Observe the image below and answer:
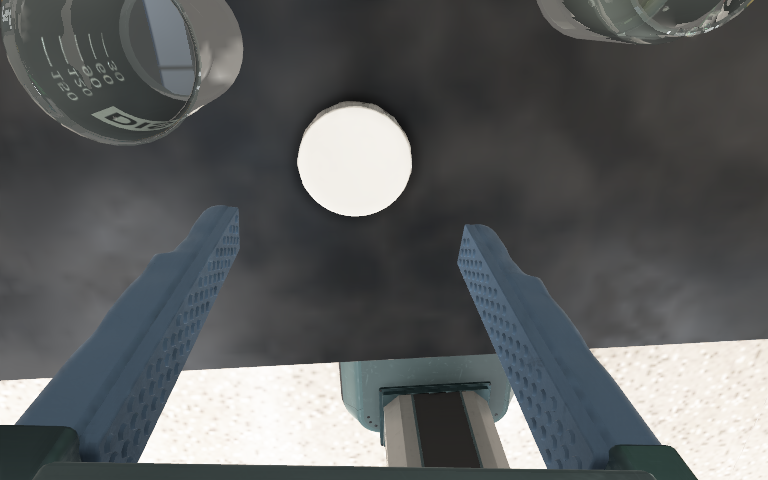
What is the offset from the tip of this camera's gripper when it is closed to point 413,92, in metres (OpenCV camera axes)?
(0.027, -0.075, 0.069)

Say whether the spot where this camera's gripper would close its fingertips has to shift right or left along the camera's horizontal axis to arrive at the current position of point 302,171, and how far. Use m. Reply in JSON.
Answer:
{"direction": "left", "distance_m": 0.031}

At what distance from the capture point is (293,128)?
241 millimetres

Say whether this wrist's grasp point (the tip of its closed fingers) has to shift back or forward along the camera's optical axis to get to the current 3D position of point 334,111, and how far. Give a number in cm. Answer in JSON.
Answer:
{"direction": "forward", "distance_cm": 5.7}

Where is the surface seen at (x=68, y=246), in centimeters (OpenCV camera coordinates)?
(-18.2, 0.4, 26.3)

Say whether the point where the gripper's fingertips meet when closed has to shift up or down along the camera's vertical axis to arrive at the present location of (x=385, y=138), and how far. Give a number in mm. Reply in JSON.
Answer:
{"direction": "up", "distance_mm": 50}

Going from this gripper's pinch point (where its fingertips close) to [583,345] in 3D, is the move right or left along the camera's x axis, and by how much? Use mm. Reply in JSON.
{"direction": "right", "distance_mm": 58}

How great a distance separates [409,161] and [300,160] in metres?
0.056

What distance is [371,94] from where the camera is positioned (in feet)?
0.774

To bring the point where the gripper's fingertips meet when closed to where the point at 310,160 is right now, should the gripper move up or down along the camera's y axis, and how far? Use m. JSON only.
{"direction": "up", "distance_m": 0.040}

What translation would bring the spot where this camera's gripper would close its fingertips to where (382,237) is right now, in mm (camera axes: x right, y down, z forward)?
(11, 0, 105)

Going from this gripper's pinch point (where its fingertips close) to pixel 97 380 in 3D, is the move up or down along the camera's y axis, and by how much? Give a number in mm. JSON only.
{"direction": "down", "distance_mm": 26}

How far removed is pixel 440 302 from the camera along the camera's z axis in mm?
296

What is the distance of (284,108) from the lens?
0.775 ft

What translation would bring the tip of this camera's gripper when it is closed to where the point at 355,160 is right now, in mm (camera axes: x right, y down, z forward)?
(-3, -40, 69)

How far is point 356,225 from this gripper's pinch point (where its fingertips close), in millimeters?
101

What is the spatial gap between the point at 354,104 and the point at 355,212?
2.23 inches

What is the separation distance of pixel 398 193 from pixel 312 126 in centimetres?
5.7

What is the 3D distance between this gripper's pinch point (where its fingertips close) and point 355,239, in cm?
10.4

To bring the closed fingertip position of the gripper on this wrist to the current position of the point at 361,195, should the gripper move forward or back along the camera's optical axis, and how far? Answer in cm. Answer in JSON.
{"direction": "forward", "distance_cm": 7.7}
